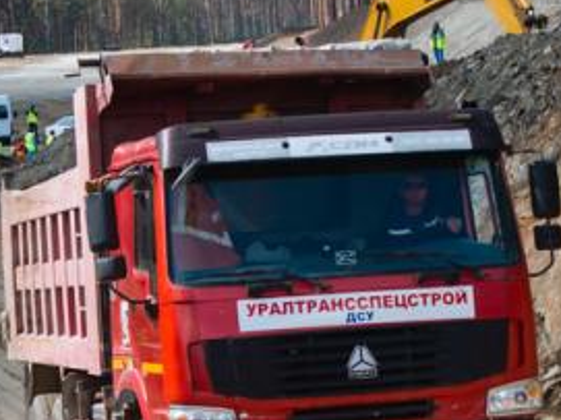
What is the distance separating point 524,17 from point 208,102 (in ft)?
84.1

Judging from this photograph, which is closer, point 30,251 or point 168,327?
point 168,327

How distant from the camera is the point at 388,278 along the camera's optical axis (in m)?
10.8

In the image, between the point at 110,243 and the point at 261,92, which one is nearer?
the point at 110,243

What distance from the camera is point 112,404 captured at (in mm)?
12564

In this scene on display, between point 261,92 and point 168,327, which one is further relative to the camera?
point 261,92

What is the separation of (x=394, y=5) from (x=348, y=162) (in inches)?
1365

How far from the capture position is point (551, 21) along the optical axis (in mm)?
52469

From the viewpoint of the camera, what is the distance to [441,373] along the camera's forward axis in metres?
10.9

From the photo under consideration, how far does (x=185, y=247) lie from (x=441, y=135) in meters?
1.77

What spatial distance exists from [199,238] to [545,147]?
1269cm

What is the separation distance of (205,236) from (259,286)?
0.51 meters

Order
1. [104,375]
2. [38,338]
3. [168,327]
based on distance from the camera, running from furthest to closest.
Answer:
[38,338], [104,375], [168,327]

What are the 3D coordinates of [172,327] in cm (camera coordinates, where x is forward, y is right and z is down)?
(1072, -65, 72)

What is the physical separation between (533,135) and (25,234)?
9.70m

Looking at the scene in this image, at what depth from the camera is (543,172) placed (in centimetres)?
1103

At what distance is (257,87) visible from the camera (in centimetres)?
1308

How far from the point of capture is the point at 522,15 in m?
38.1

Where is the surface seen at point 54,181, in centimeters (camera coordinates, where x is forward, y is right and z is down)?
(1471, -188, -24)

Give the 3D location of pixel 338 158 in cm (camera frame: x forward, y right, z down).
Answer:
(1102, 36, -32)

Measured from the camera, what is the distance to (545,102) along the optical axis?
2490 centimetres

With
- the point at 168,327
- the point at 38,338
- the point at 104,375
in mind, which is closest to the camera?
the point at 168,327

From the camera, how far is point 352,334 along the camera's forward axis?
10671 mm
